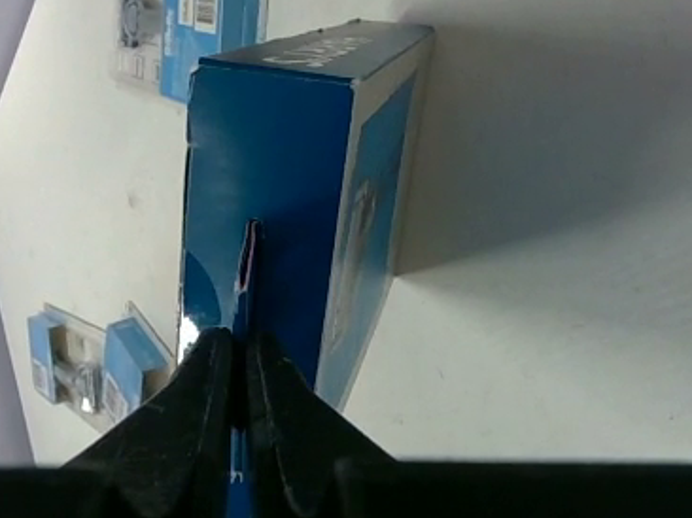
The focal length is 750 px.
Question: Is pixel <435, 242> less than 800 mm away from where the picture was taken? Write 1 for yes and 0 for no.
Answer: 1

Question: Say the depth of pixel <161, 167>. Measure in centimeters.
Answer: 51.6 cm

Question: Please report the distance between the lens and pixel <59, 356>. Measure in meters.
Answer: 0.719 m

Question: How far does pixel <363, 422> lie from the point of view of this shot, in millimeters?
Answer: 381 mm

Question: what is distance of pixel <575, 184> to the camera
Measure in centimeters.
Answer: 27.2 cm

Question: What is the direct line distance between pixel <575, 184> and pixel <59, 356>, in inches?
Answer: 23.3 in

